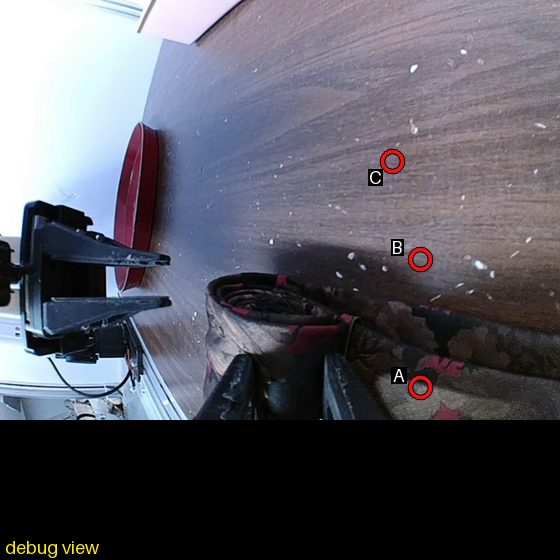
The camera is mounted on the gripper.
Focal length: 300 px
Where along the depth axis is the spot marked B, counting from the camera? The distance from the camera to the spot marked B is 9.1 cm.
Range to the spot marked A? From where the picture was taken, the spot marked A is about 7.7 cm away.
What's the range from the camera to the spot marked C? The image puts the spot marked C at a depth of 10.4 cm.
